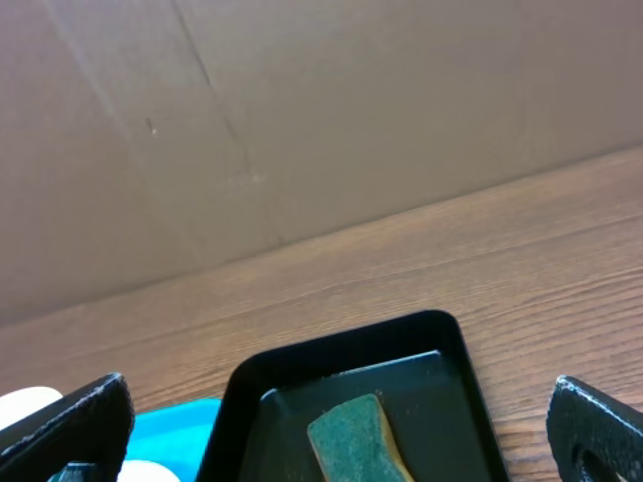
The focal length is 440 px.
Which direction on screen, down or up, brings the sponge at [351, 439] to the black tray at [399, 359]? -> Up.
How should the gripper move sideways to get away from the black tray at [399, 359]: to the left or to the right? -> Left.
